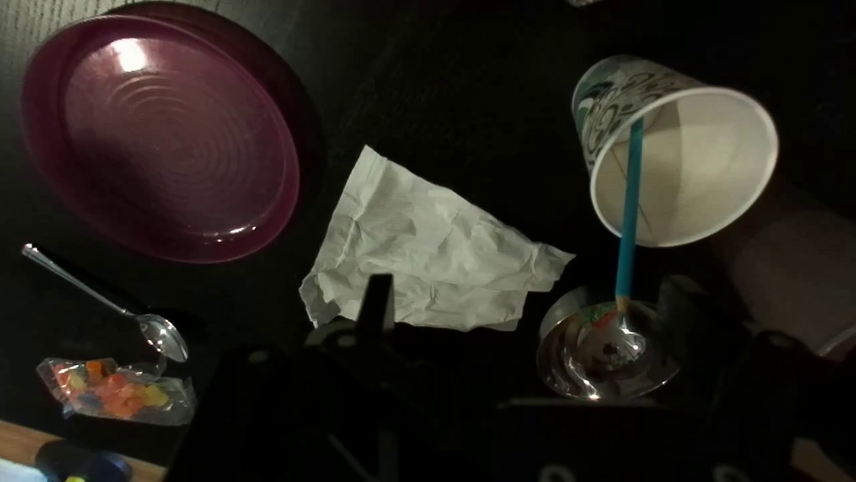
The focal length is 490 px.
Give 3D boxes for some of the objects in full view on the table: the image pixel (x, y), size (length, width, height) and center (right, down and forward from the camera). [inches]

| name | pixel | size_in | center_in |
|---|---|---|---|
| patterned paper cup | [709, 152] | [3.3, 3.1, 4.6] | [5.0, -2.6, 11.3] |
| purple plate | [157, 138] | [7.1, 6.8, 0.8] | [-7.4, -2.5, 14.1] |

